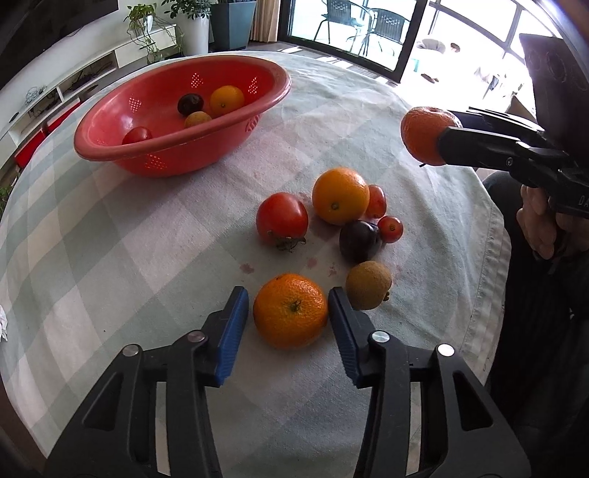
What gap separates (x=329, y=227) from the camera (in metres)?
0.16

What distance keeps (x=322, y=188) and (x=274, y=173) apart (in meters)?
0.06

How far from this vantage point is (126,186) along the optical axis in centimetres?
15.8

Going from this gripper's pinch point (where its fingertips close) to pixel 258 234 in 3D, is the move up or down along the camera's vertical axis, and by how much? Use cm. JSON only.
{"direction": "up", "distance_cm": 3.5}

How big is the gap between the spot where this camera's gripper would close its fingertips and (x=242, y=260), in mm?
34

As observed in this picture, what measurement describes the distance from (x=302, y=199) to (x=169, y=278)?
0.352 ft

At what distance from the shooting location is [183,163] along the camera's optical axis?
140 millimetres

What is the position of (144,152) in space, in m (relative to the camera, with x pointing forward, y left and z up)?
(0.100, 0.078, 0.045)

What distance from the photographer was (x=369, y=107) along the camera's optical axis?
253mm

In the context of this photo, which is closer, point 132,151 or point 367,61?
point 132,151

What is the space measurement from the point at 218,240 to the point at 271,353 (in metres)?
0.08

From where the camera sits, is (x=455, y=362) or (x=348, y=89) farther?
(x=348, y=89)

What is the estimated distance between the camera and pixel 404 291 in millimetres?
137

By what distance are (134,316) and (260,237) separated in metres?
0.10

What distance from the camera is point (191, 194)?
0.16 m

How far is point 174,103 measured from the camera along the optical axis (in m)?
0.21

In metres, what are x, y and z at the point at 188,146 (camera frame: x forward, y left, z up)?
(0.123, 0.061, 0.055)

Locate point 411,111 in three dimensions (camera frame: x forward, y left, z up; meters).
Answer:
(0.095, -0.067, 0.066)

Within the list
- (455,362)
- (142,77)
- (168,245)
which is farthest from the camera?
(142,77)

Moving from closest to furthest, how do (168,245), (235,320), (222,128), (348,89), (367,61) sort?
(235,320)
(222,128)
(168,245)
(348,89)
(367,61)

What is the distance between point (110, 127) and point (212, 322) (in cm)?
21.3

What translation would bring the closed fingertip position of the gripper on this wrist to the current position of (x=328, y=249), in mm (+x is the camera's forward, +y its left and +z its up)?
(18, -28, 25)

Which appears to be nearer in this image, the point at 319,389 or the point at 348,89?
the point at 319,389

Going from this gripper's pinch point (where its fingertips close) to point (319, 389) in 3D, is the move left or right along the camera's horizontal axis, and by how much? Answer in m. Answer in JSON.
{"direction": "right", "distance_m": 0.018}

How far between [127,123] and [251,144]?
145 millimetres

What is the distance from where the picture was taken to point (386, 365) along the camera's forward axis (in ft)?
0.19

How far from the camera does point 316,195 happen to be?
5.51 inches
